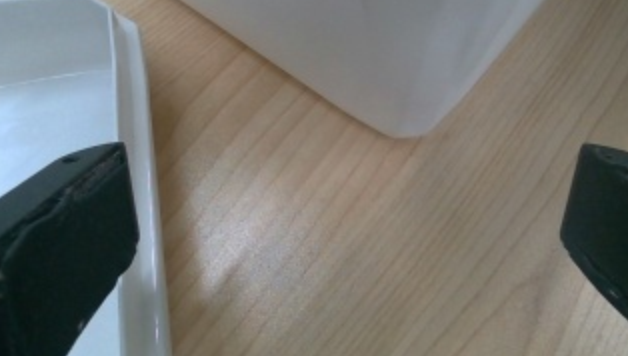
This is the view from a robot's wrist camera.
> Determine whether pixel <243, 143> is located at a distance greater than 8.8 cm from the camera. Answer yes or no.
Yes
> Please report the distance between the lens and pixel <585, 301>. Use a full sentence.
From where the picture was taken, pixel <585, 301> is about 13.2 cm away.
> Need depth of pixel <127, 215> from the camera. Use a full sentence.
Pixel <127, 215> lies at roughly 8.6 cm from the camera.
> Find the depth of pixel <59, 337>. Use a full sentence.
Measured from the camera, pixel <59, 337> is 6.7 cm away.
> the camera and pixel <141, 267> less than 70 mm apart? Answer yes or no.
No
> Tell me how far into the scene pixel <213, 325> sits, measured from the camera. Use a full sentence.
In this image, the depth of pixel <213, 325> is roughly 13.2 cm.
